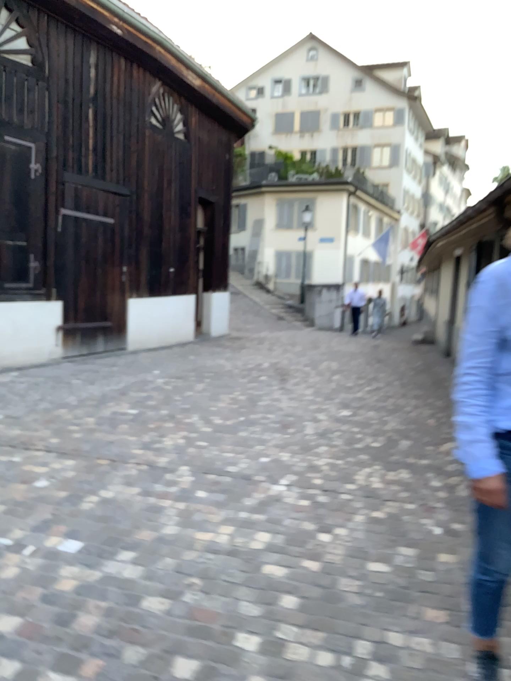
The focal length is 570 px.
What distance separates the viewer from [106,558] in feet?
8.51

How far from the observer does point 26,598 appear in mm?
2270

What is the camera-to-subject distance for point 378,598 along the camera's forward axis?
2344 mm

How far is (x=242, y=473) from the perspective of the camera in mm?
3732

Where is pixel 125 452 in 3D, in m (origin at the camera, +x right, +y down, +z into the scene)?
(-0.92, 0.85, 4.08)

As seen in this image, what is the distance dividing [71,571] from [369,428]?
2998 mm

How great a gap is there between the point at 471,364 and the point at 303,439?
301 cm

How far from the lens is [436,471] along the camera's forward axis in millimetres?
3869

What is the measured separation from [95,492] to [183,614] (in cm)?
133

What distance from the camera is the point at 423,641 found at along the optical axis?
2.09 m

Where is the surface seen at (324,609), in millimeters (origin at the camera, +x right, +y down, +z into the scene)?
(277, 1088, 2258)

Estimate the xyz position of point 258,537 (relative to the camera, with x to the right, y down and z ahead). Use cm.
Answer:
(2, 101, 284)

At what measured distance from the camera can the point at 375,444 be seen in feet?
14.5

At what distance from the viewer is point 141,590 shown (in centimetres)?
235

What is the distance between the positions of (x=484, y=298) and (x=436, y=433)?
3410 millimetres

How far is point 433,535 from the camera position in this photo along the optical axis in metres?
2.92

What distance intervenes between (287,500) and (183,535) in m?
0.71

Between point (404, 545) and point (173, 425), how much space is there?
97.8 inches
